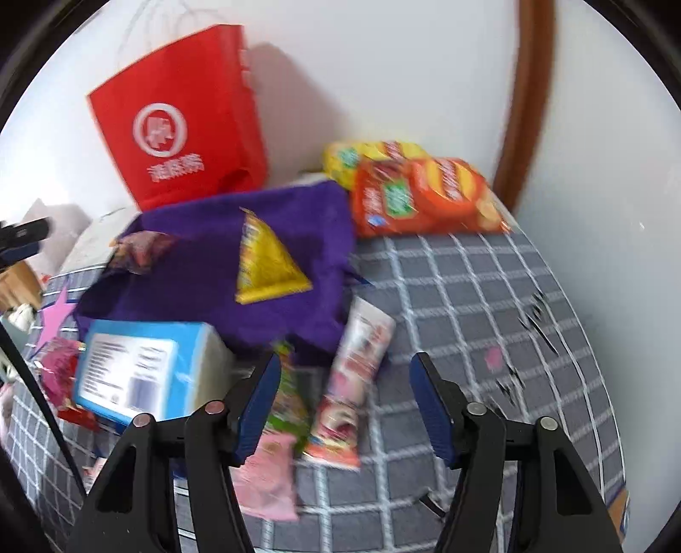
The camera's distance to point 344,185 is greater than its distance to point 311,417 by 6.1 inches.
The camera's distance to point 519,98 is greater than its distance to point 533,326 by 3.4 inches.
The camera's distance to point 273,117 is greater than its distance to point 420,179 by 3.0 inches.
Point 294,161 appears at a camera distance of 16.5 inches.
